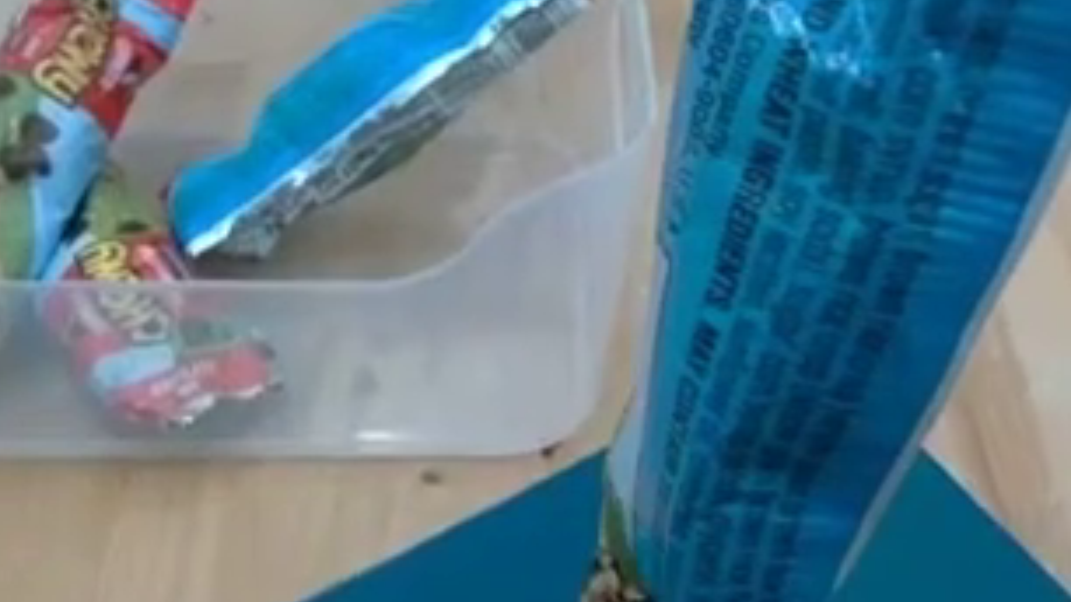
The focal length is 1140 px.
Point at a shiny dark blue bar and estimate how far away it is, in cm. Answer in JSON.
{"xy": [862, 187], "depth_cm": 6.9}
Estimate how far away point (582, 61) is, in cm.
32.1
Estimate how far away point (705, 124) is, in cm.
7.8
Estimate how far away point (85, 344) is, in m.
0.227
